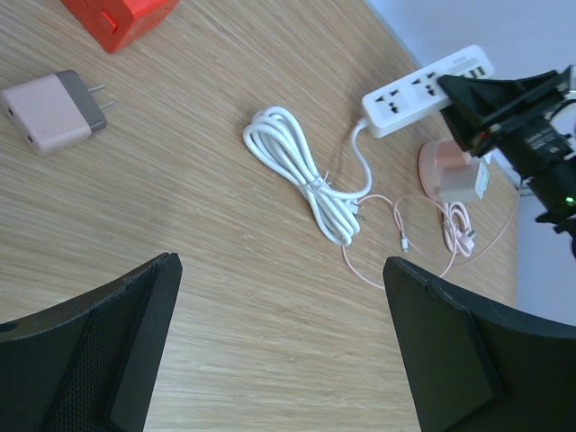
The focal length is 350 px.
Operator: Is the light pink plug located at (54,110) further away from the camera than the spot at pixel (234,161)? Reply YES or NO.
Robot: NO
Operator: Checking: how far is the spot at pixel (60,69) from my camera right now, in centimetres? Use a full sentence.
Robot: The camera sees the spot at pixel (60,69) at a depth of 24.3 centimetres.
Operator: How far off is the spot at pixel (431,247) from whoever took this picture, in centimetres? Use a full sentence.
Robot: The depth of the spot at pixel (431,247) is 57.7 centimetres.
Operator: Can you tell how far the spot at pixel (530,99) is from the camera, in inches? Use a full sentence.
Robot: The camera is separated from the spot at pixel (530,99) by 14.6 inches.
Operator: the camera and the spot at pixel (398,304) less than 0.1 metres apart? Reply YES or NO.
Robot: NO
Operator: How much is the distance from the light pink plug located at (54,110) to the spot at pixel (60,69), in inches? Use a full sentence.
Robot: The distance of the light pink plug located at (54,110) from the spot at pixel (60,69) is about 1.9 inches.
